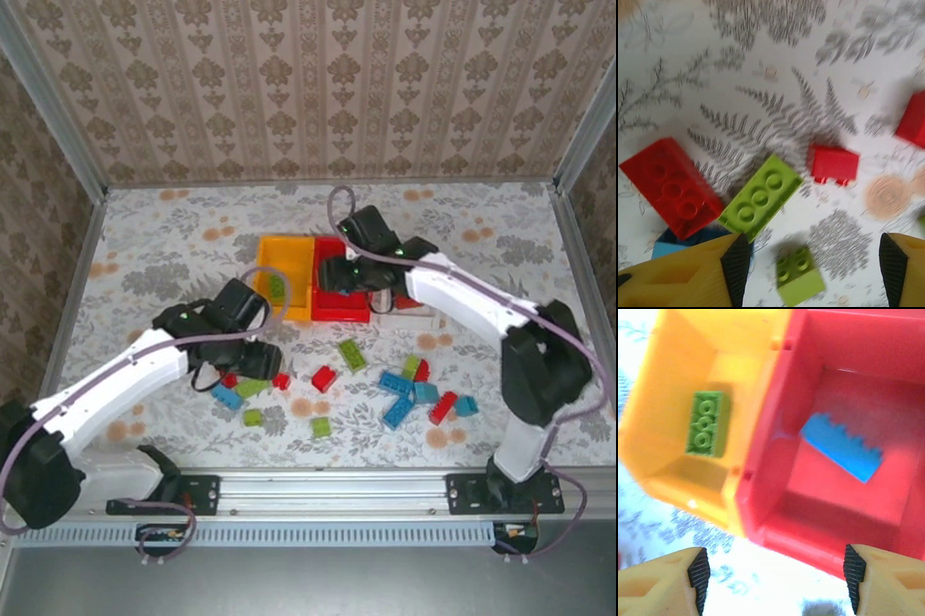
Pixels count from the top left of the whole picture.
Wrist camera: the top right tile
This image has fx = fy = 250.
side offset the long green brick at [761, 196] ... left: 38 millimeters
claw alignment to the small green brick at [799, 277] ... left: 9 millimeters, down: 85 millimeters
